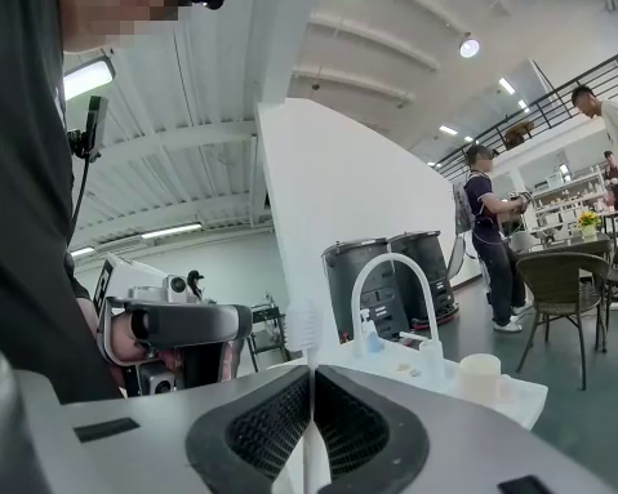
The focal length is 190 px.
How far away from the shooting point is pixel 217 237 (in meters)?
4.24

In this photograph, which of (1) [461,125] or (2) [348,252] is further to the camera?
(1) [461,125]

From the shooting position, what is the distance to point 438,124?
19.603 feet

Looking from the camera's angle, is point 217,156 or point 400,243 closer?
point 400,243

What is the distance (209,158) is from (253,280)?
8.968 feet

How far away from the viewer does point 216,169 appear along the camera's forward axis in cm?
263.8

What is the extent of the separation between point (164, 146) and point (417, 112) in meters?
7.27

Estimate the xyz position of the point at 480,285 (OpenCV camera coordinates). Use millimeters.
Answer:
(2885, 568, 2588)

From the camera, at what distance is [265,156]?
1441mm

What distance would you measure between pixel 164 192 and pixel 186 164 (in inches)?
32.56

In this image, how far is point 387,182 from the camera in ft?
9.41

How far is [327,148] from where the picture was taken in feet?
8.79

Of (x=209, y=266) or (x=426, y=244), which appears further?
(x=209, y=266)

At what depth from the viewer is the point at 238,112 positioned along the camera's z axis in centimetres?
180.3

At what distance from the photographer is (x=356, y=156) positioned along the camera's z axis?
9.232ft

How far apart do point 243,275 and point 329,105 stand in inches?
205.18

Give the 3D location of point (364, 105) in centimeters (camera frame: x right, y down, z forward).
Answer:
(162.8, -434.6, 524.1)

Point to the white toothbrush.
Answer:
(303, 329)
